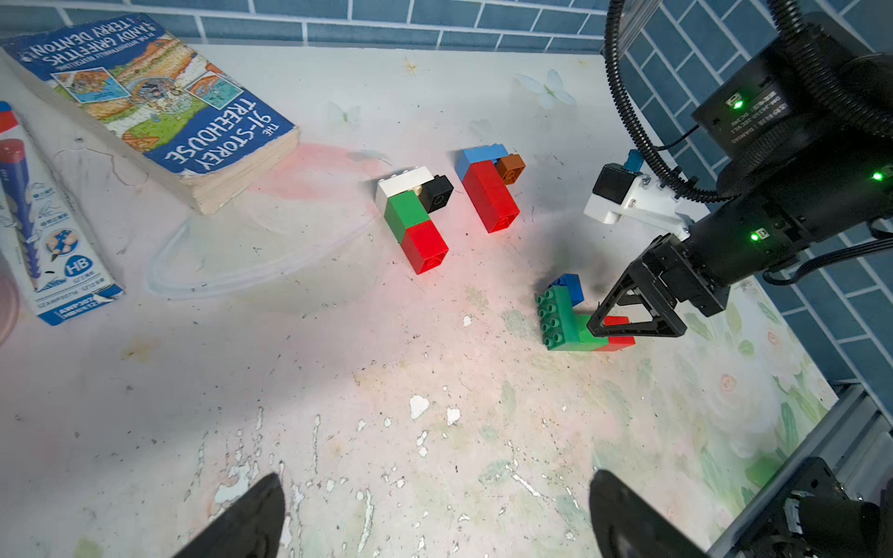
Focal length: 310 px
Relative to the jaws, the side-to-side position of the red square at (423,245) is 1.4 centimeters left.
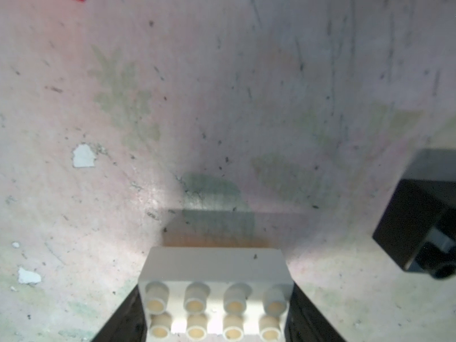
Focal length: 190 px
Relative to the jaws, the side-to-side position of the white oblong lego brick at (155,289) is 2.3 centimeters left.
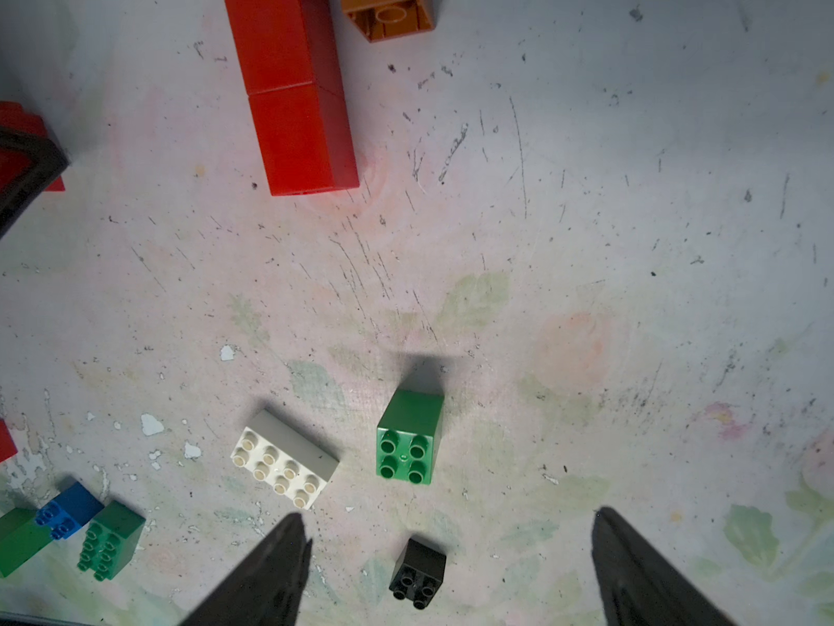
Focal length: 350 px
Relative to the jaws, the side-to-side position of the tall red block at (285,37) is 6.6 centimeters left.
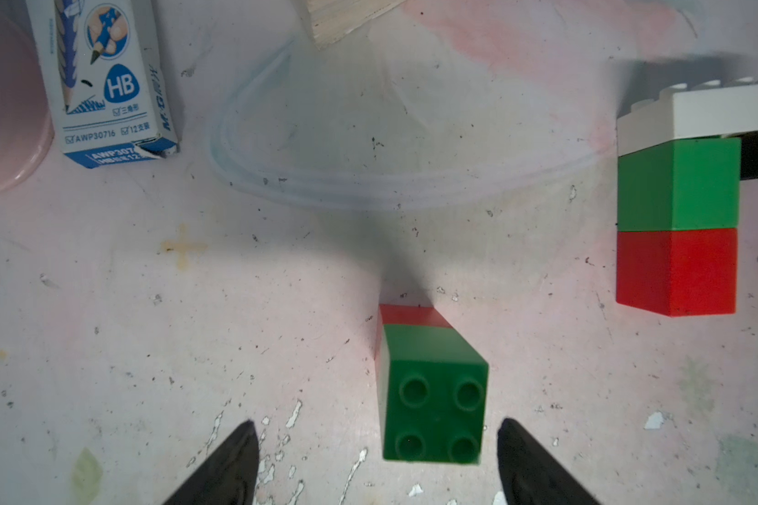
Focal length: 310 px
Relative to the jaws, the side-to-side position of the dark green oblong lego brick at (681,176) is 14.1 centimeters right.
